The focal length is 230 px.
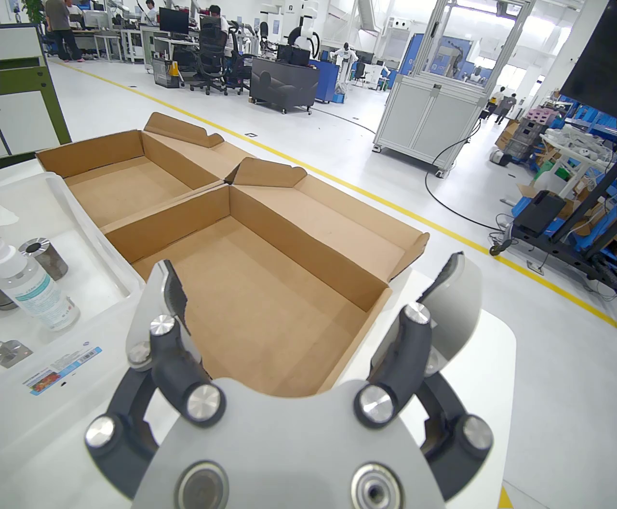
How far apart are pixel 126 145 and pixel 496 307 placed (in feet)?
5.872

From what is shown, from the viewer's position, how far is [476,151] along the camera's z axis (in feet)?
12.969

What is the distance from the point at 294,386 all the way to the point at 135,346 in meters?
0.218

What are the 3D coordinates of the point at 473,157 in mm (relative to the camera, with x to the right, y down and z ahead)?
(2810, -1426, 3602)

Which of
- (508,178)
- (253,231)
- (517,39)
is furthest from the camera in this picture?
(508,178)

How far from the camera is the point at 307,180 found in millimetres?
598

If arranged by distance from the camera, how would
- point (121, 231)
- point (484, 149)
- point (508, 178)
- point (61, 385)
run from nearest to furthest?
1. point (61, 385)
2. point (121, 231)
3. point (508, 178)
4. point (484, 149)

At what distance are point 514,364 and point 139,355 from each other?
46.9 centimetres

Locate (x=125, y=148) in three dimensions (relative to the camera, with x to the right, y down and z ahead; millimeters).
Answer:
(-421, -230, 533)

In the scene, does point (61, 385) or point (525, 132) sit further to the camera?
point (525, 132)

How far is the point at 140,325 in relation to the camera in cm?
8.7

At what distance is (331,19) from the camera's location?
16.513ft

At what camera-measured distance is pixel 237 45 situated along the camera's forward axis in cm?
370.5

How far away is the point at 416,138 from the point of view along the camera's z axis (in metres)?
2.627

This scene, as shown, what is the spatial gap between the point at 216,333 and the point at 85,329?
0.132 metres

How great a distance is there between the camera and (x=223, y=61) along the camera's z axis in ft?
11.863

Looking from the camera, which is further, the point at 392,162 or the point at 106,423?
the point at 392,162

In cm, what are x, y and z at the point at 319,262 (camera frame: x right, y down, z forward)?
(2.8, 2.7, 36.4)

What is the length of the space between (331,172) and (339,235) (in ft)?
6.238

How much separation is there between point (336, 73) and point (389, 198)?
3575 mm

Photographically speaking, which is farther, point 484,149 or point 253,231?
point 484,149

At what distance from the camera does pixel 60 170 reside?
450 mm

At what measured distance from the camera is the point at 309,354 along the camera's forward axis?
0.285 m
